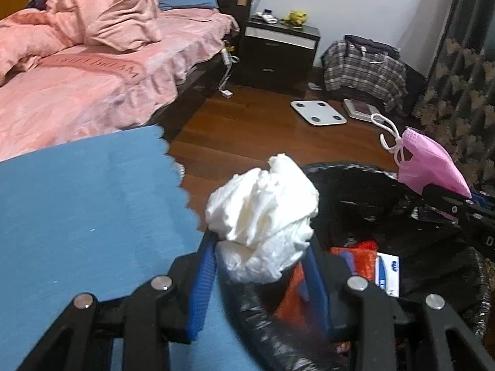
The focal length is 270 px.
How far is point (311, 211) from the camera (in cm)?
10.3
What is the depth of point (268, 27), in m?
1.57
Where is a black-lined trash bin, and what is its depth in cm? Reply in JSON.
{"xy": [471, 275], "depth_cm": 25.5}
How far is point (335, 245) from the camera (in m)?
0.42
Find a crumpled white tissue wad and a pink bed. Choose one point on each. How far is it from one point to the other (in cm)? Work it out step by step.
Crumpled white tissue wad: pixel (264, 219), depth ≈ 9.3 cm
Pink bed: pixel (42, 89), depth ≈ 57.6 cm
Offset in the image plane ≈ 70.8 cm
Depth offset = 57.6 - 9.3 = 48.3 cm
Straight-line distance = √(offset in the image plane² + depth offset²) = √(70.8² + 48.3²) = 85.7 cm
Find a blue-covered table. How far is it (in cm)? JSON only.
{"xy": [42, 232], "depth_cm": 23.0}
